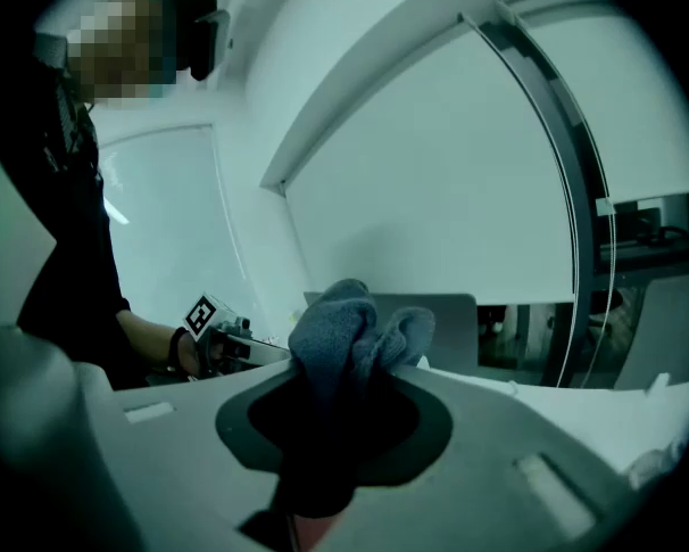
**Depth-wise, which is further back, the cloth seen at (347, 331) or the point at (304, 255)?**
The point at (304, 255), it's more distant.

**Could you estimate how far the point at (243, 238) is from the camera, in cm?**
Its depth is about 92.3 cm.

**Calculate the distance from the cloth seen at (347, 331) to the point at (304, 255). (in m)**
The distance is about 1.031 m.

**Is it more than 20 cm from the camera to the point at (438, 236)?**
yes

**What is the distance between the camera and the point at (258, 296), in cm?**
That's 95.7 cm.

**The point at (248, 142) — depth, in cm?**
Maybe 91.9 cm.

